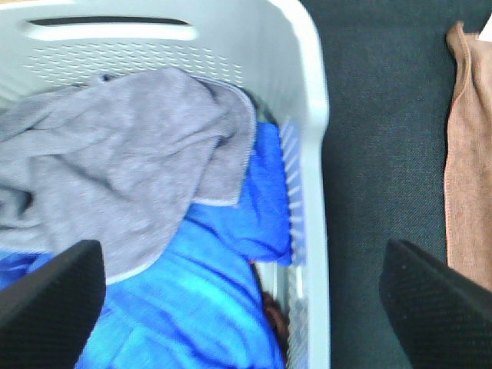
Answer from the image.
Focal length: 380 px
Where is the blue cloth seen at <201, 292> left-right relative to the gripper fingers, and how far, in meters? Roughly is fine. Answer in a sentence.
The side-to-side move that centers the gripper on the blue cloth seen at <201, 292> is 0.03 m left.

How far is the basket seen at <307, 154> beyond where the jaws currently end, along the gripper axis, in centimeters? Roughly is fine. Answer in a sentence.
The approach depth from the fingertips to the basket seen at <307, 154> is about 11 cm.

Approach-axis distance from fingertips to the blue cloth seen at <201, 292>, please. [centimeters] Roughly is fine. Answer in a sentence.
The axial distance from the jaws to the blue cloth seen at <201, 292> is 16 cm.

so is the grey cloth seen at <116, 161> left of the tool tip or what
yes

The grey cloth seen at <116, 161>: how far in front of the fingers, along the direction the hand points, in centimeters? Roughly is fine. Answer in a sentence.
Ignoring sideways offset, the grey cloth seen at <116, 161> is ahead of the fingertips along the tool axis by 22 cm.

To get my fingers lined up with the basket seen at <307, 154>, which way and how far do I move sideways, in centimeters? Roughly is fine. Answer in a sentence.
The lateral move that lines the hand up with the basket seen at <307, 154> is 4 cm right.

